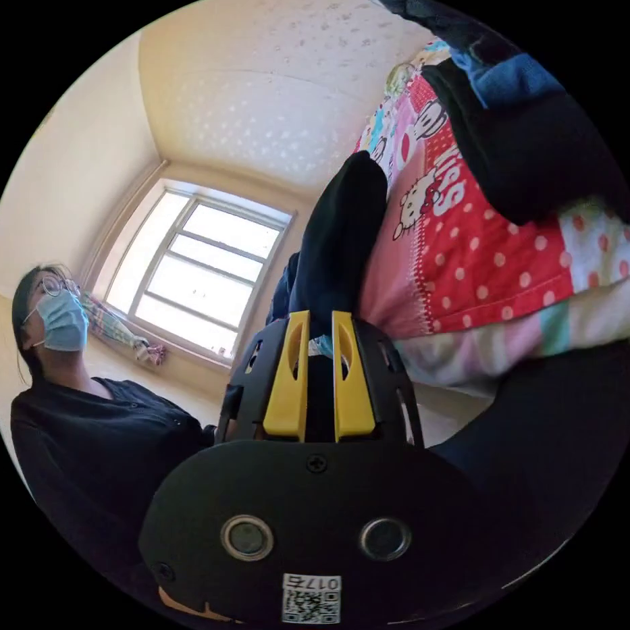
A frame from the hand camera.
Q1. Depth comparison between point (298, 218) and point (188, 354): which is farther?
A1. point (298, 218)

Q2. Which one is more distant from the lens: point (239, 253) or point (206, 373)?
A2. point (239, 253)

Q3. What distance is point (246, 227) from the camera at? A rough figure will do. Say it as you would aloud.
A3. one hundred ninety-two centimetres

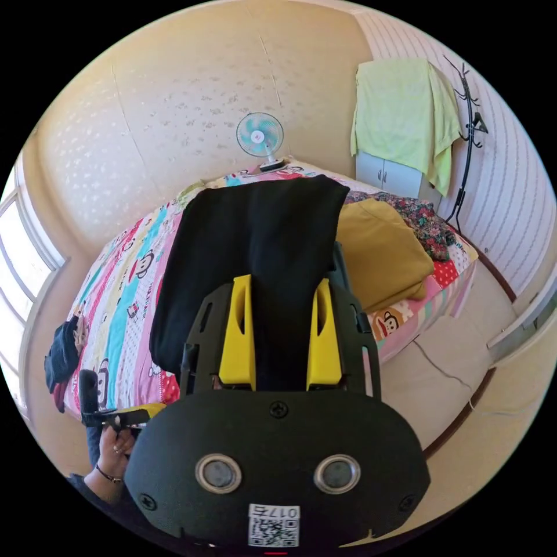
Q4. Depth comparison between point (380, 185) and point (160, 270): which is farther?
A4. point (380, 185)

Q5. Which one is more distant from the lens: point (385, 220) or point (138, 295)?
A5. point (138, 295)

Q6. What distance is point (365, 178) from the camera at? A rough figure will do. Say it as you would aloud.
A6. one hundred twenty-four centimetres

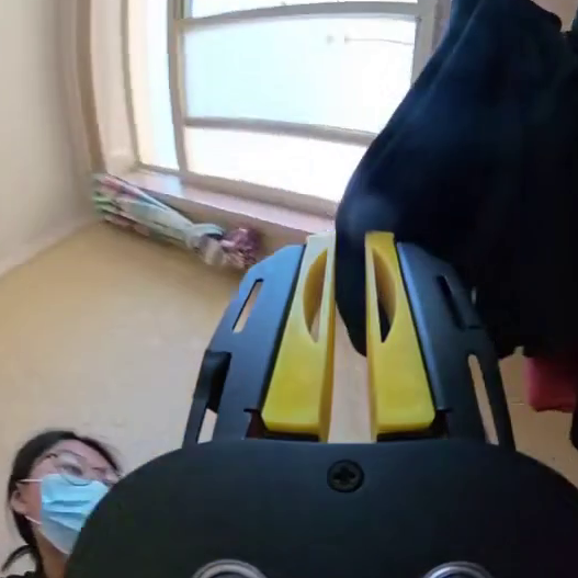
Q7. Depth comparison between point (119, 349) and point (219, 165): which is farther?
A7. point (219, 165)

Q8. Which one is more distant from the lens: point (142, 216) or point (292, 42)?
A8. point (142, 216)

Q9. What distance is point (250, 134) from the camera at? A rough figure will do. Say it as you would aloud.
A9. one hundred twenty-nine centimetres

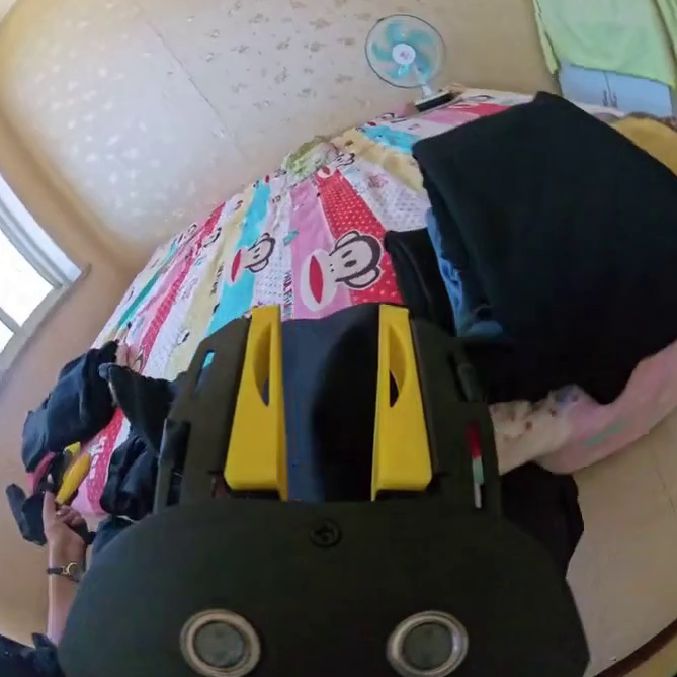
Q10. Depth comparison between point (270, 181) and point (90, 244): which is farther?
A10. point (90, 244)

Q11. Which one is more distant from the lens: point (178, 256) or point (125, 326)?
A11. point (178, 256)

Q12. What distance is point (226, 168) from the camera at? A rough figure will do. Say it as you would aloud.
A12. one hundred twenty-eight centimetres

